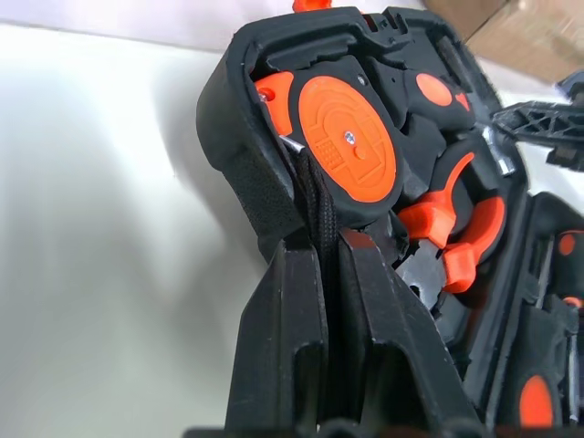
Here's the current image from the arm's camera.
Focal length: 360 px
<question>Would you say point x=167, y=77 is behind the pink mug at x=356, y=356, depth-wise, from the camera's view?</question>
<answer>Not in the image.</answer>
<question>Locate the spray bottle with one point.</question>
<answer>Not in this picture.</answer>
<question>how far is it the round tape measure at x=351, y=136 to point x=267, y=200
Report lengths in millimeters. Just the number.</question>
<answer>41</answer>
